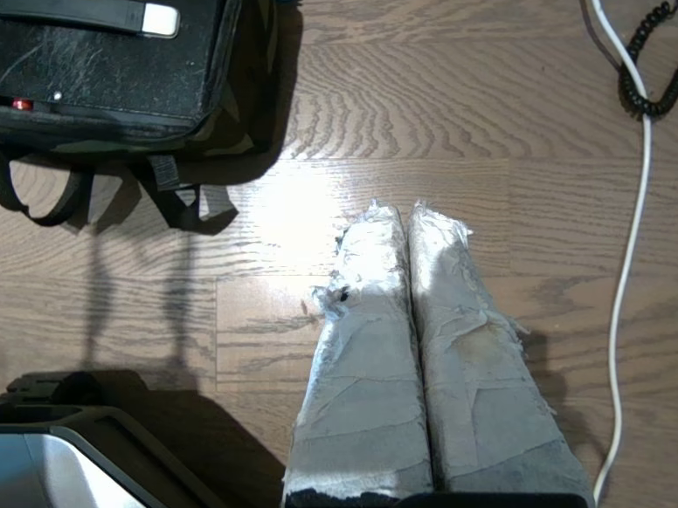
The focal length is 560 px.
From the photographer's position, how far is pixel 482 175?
633 millimetres

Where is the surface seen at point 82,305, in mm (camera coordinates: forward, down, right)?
(657, 61, -296)

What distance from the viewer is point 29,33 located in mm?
514

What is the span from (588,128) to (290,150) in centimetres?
33.7

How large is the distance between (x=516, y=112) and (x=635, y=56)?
0.141m

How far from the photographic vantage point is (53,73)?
20.15 inches

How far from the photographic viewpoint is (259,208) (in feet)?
2.133

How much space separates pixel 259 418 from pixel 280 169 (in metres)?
0.283

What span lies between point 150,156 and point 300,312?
0.760 feet

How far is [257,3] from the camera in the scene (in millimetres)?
528

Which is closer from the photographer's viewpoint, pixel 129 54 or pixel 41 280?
pixel 129 54

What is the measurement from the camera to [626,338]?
0.613 m

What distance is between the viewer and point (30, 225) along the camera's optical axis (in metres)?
0.666

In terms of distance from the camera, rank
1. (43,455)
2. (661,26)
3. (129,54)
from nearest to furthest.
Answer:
(43,455)
(129,54)
(661,26)

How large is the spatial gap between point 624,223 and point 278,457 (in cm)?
46.8

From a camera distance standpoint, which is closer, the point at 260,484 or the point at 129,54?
the point at 129,54

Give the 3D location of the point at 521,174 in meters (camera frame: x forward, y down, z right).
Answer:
(0.630, -0.089, 0.204)

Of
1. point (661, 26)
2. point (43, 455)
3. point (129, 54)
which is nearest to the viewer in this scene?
point (43, 455)

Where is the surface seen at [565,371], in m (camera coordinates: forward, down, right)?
(0.617, 0.131, 0.251)

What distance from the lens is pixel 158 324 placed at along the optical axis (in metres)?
0.650

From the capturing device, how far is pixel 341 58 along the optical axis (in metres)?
0.652

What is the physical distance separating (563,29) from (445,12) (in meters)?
0.135
